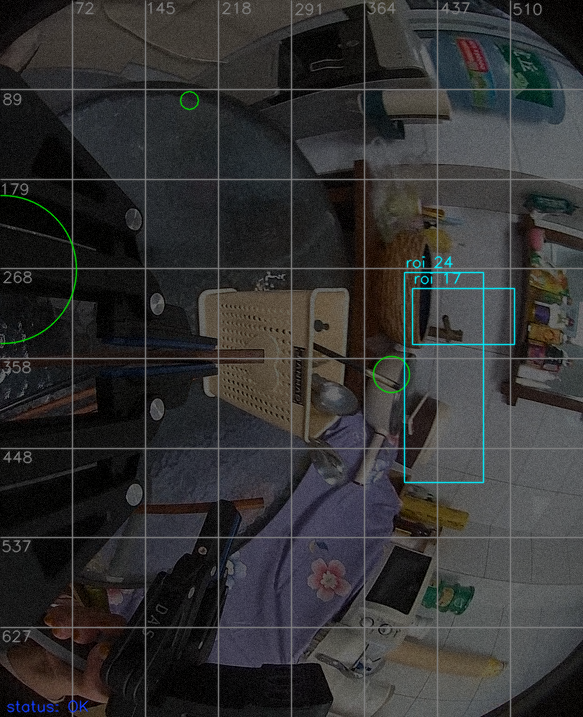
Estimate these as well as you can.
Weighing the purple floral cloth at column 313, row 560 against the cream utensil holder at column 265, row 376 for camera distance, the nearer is the cream utensil holder.
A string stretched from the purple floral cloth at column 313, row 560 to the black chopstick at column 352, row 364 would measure 79.1 cm.
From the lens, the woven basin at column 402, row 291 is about 70.0 cm away.
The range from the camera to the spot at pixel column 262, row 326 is 25.5 cm.
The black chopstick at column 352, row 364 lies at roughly 27.9 cm from the camera.
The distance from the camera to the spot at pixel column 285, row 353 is 24.4 cm.
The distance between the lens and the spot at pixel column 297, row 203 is 42.2 cm.
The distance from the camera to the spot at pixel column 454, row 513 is 93.5 cm.
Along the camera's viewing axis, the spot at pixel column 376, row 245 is 75.3 cm out.
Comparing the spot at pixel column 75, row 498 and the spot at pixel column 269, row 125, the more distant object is the spot at pixel column 269, row 125.
